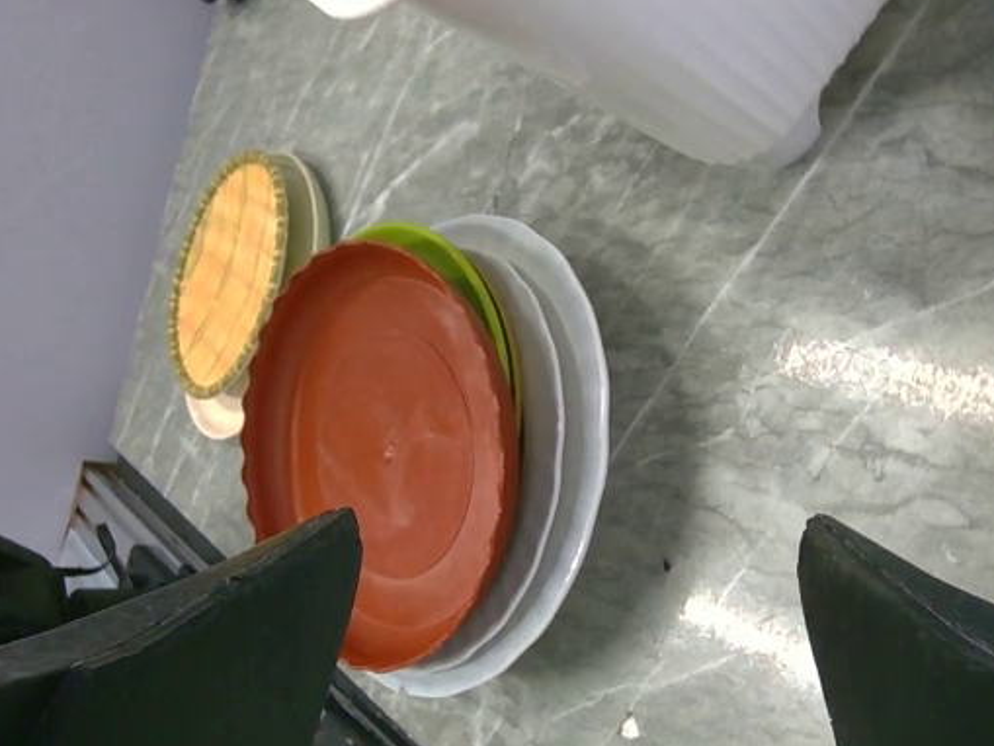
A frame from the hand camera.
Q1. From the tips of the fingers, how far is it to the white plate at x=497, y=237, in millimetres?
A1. Around 207 mm

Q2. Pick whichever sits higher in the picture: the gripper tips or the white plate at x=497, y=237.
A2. The white plate at x=497, y=237

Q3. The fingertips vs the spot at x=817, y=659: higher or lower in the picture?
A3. Higher

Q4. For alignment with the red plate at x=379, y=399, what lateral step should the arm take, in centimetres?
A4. Left by 9.1 cm

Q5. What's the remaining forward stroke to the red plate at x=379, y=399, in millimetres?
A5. Around 140 mm

